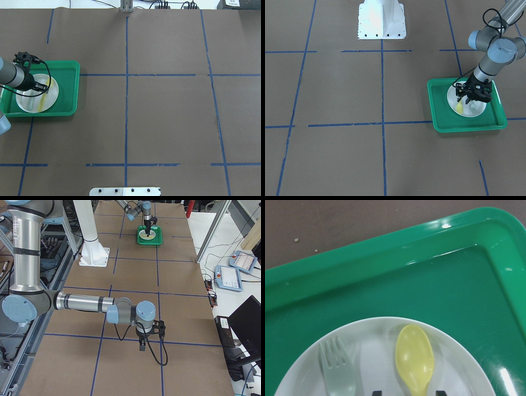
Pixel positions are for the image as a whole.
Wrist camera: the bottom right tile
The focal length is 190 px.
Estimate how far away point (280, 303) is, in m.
0.171
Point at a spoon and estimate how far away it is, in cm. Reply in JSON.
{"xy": [415, 359], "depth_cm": 16.1}
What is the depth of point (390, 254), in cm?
16.5
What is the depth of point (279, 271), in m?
0.148
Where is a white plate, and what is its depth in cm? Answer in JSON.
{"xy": [457, 363], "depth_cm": 16.9}
